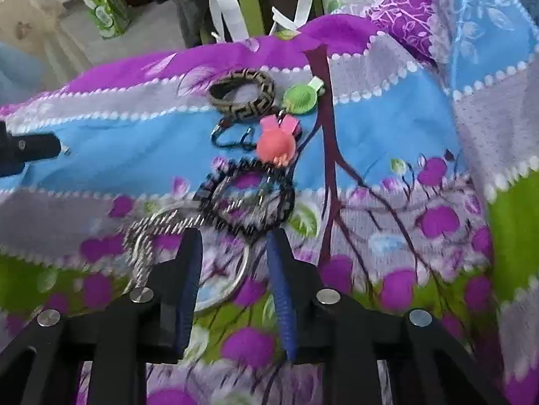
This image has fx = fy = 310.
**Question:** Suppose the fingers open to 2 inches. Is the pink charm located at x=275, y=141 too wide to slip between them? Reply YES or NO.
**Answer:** NO

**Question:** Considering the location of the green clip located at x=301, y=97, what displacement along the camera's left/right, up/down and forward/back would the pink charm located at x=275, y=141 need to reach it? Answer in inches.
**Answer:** 0.9 to the right, then 1.3 up, then 1.0 forward

